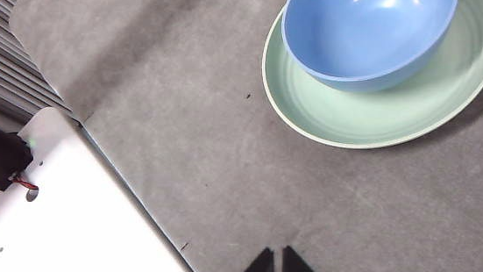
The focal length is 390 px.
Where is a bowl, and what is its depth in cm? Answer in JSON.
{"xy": [367, 19], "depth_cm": 36.1}
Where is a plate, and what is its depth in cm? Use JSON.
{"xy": [358, 120], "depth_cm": 33.9}
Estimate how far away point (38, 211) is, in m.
0.449
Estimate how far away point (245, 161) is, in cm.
37.2
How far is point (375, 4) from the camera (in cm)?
36.0
